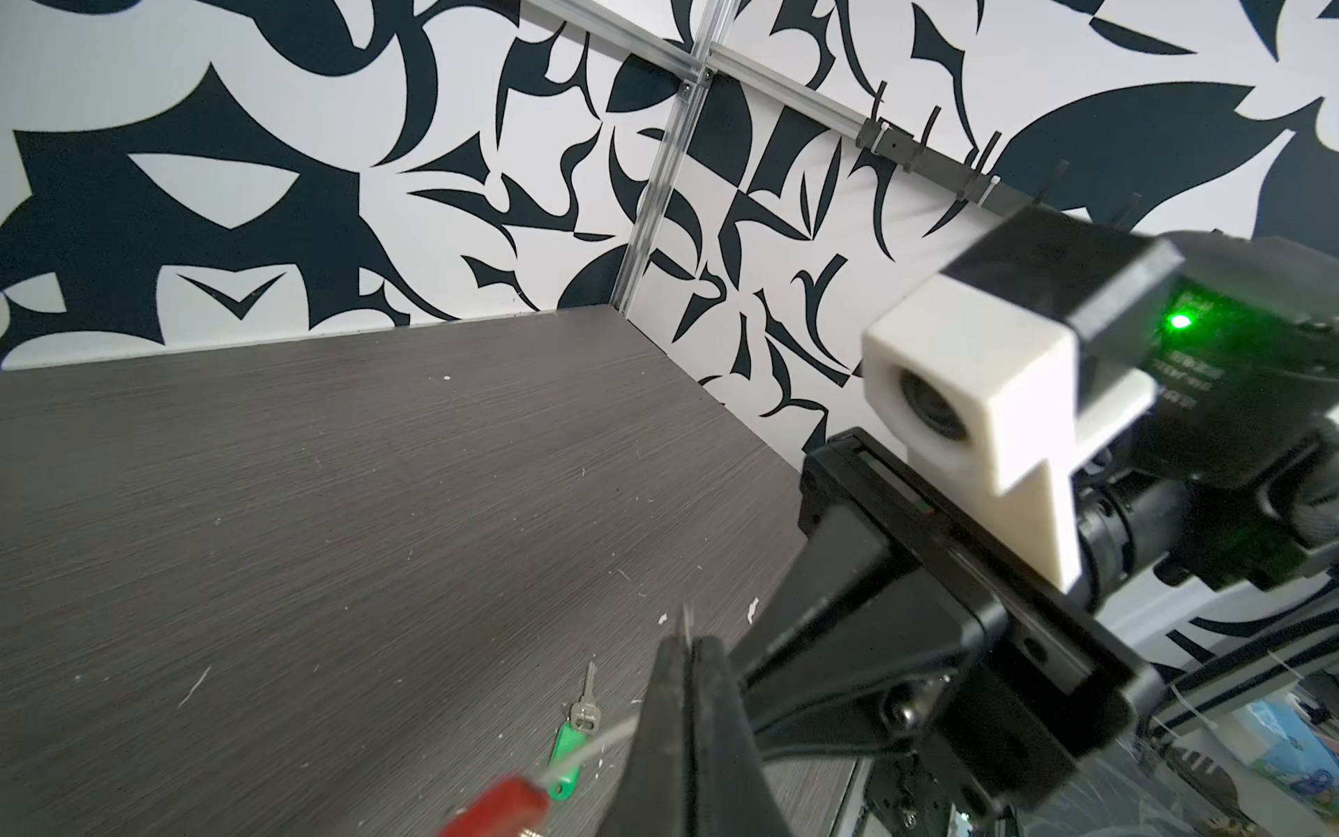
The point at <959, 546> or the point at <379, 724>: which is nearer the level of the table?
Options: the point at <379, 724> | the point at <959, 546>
the point at <379, 724>
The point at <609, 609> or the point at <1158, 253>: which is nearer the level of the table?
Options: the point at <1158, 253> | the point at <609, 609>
the point at <609, 609>
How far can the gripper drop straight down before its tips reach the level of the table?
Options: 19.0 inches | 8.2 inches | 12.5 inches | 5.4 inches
12.5 inches
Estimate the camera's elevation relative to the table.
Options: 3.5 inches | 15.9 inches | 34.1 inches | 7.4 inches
15.9 inches
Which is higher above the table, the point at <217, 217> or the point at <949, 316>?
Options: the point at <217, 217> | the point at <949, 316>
the point at <949, 316>
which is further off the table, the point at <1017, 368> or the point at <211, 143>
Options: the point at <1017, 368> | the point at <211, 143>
the point at <1017, 368>
